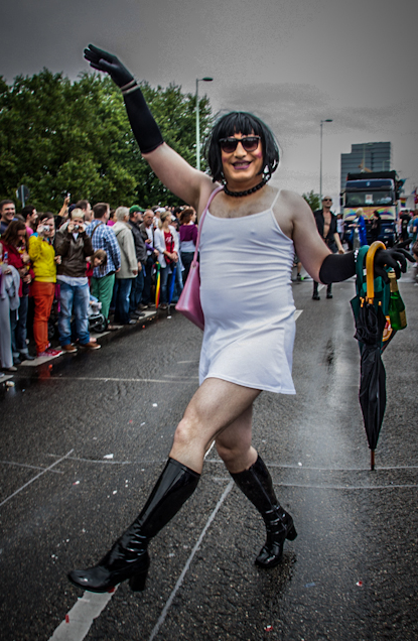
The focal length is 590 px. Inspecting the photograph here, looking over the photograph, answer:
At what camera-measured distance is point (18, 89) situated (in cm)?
3627

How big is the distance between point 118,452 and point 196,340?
175 inches

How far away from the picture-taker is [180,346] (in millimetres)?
8161

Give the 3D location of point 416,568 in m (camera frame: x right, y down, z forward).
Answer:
(0.95, 1.14, 2.67)

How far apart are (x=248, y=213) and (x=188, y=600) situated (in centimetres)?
164

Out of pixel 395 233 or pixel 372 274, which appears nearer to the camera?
pixel 372 274

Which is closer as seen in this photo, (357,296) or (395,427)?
(357,296)

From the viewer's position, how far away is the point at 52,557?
9.28 feet

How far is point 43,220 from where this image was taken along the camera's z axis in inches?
303

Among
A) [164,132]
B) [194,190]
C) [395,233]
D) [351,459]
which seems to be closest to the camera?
[194,190]

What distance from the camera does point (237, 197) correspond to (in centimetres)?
250

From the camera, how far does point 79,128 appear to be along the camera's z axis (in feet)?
117

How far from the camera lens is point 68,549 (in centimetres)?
289

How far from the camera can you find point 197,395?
2.27m

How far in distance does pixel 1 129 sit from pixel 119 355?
30.3 metres

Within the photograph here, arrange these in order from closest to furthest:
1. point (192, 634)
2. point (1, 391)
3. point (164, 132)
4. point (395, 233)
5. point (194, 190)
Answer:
point (192, 634), point (194, 190), point (1, 391), point (395, 233), point (164, 132)

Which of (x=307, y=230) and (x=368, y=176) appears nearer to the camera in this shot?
(x=307, y=230)

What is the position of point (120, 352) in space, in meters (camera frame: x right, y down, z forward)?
(-1.20, 0.43, 7.92)

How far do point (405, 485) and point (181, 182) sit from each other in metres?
2.27

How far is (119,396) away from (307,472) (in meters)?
2.48

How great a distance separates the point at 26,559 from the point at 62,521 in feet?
1.27

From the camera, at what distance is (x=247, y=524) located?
308cm

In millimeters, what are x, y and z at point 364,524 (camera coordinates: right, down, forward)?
(823, 1082, 3094)
